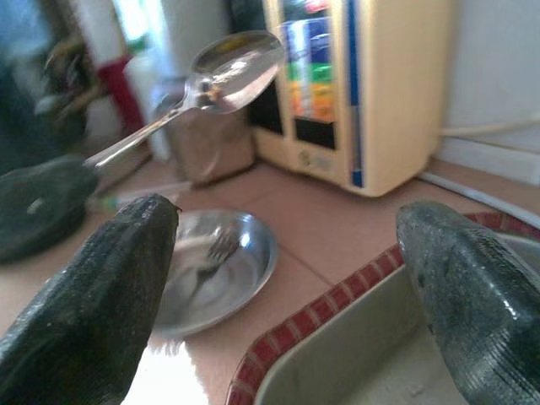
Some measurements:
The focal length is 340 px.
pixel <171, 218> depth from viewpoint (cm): 9.4
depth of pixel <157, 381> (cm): 23.6
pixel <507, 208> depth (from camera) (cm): 33.2
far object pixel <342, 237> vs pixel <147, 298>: pixel <342, 237>
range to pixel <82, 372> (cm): 5.4
